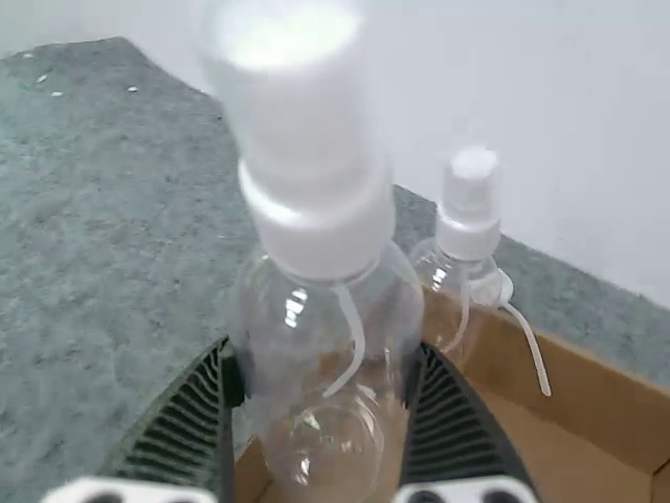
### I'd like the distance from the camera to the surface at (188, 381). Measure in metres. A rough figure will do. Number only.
0.10

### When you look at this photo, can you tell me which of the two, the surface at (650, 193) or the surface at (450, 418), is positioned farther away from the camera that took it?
surface at (650, 193)

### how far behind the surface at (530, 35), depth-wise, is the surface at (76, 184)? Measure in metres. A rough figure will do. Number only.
0.06

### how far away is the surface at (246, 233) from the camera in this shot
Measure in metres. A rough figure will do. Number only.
0.38

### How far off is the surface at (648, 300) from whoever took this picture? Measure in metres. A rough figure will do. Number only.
0.38

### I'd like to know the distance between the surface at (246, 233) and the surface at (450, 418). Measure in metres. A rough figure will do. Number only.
0.30

